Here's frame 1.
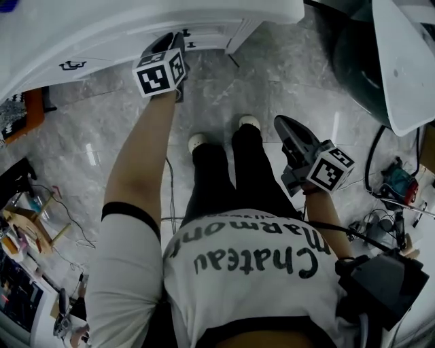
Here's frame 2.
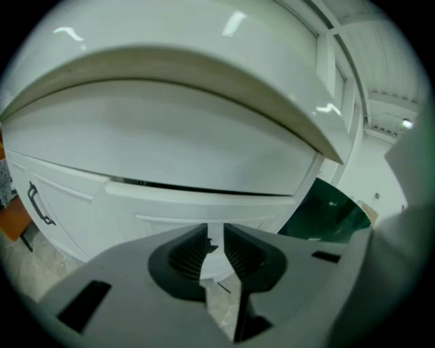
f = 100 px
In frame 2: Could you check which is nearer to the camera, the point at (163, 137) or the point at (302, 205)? the point at (163, 137)
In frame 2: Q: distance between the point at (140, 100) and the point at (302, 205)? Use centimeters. 86.5cm
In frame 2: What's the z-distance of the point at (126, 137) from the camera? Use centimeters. 7.0cm
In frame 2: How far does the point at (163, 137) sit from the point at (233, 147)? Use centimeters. 6.6cm
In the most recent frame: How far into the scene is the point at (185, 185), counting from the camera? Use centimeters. 10.9cm
